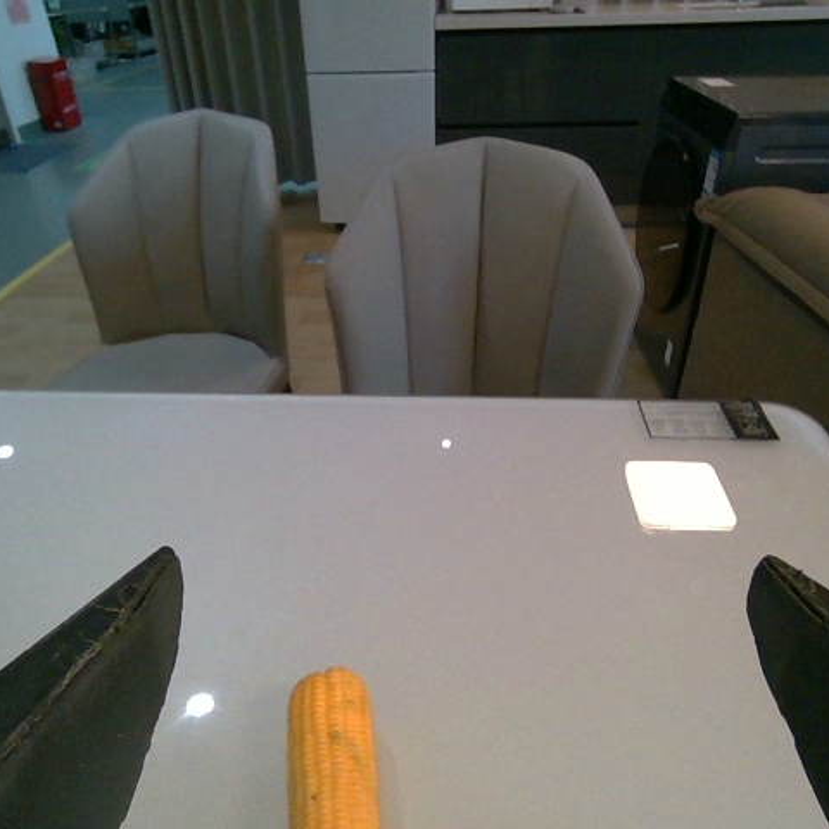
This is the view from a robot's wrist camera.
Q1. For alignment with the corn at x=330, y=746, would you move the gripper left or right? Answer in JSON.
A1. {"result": "left"}

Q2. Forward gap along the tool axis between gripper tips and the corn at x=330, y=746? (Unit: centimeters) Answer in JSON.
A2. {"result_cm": 16.6}

